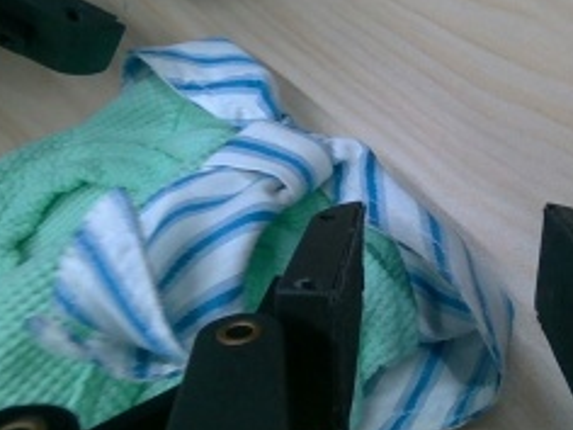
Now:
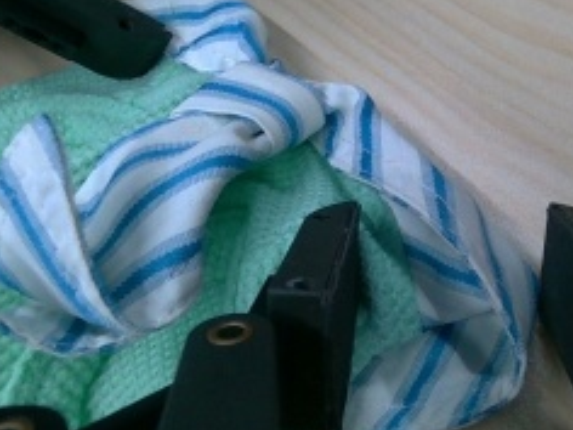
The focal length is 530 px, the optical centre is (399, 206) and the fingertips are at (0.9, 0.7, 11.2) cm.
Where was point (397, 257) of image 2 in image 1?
[401, 282]
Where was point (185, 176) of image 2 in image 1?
[228, 229]
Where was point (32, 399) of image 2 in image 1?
[91, 412]
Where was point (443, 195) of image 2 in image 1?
[438, 239]
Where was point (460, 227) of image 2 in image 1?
[452, 265]
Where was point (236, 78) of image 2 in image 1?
[258, 137]
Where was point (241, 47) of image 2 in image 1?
[258, 104]
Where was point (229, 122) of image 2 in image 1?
[258, 180]
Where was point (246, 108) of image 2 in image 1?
[270, 165]
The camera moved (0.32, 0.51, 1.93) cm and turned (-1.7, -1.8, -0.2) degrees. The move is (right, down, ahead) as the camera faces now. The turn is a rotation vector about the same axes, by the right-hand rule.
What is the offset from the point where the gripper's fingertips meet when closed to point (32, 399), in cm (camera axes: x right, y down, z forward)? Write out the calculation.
In image 1: (91, 412)
Lens distortion: small
Without the rotation = (91, 412) rotated by (1.7, 1.8, 0.2) degrees = (115, 390)
Parallax in x = 115 − 32 = 83 px
Pixels from centre = 115 − 399 = -284 px
Depth = (focal length × move right − pixels from centre × move ahead) / parallax = (530 × 0.32 − (-284) × 1.93) / 83 = (169.6 − (-548.12)) / 83 = 717.72 / 83 = 8.6 cm
Right of the camera = (x − centre x) × depth / focal length = (32 − 399) × 8.6 / 530 = -6.0 cm
Down from the camera = (y − centre y) × depth / focal length = (399 − 206) × 8.6 / 530 = 3.1 cm
Offset = (right, down, depth) − fingertips = (-6.0, 3.1, 8.6) − (0.9, 0.7, 11.2) = (-6.9, 2.4, -2.6) cm
Between the fingers? no
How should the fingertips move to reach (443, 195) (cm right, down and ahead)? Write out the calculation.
In image 1: (438, 239)
Lens distortion: small
Without the rotation = (438, 239) rotated by (1.7, 1.8, 0.2) degrees = (455, 223)
Parallax in y = 223 − 195 = 28 px
Pixels from centre = 223 − 206 = 17 px
Depth = (focal length × move down − pixels from centre × move ahead) / parallax = (530 × 0.51 − 17 × 1.93) / 28 = (270.3 − 32.81) / 28 = 237.49 / 28 = 8.5 cm
Right of the camera = (x − centre x) × depth / focal length = (443 − 399) × 8.5 / 530 = 0.7 cm
Down from the camera = (y − centre y) × depth / focal length = (195 − 206) × 8.5 / 530 = -0.2 cm
Offset = (right, down, depth) − fingertips = (0.7, -0.2, 8.5) − (0.9, 0.7, 11.2) = (-0.2, -0.9, -2.7) cm
Between the fingers? maybe
